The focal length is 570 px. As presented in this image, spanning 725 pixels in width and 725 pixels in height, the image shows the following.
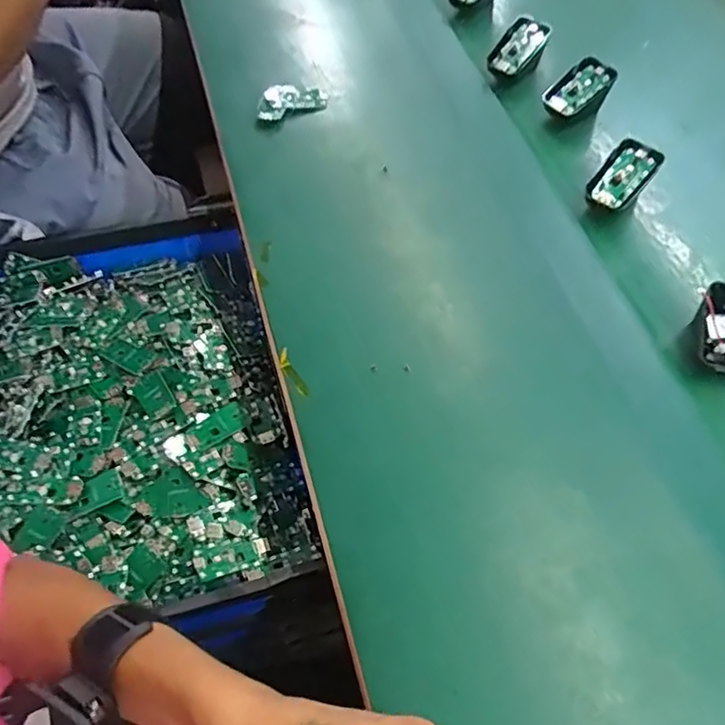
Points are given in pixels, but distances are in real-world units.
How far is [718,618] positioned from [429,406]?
240 millimetres

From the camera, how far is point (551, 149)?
2.237 ft

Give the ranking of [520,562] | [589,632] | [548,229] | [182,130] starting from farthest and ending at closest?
[182,130] → [548,229] → [520,562] → [589,632]

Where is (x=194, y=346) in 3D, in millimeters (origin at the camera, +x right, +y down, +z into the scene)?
(-173, -9, 607)

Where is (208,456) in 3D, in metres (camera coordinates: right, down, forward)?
(-0.142, 0.092, 0.524)

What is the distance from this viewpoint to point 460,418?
1.436 feet

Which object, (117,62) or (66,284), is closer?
(66,284)

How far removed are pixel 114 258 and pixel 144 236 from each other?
0.042 meters

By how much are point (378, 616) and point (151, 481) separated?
0.869 ft

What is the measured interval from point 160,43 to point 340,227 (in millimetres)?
580

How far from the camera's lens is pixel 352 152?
2.037 feet

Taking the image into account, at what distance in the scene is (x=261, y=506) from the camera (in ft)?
1.654

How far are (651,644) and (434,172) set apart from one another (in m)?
0.453

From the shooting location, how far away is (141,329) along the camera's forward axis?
627mm

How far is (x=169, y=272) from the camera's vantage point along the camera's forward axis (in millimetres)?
681

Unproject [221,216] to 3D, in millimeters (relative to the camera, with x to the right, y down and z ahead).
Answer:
(-157, -152, 684)

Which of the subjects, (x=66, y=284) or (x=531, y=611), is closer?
(x=531, y=611)

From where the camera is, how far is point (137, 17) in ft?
3.143

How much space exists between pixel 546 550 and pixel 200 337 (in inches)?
15.94

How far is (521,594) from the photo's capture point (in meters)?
0.361

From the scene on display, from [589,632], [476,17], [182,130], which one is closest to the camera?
[589,632]

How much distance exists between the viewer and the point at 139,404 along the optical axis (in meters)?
0.569
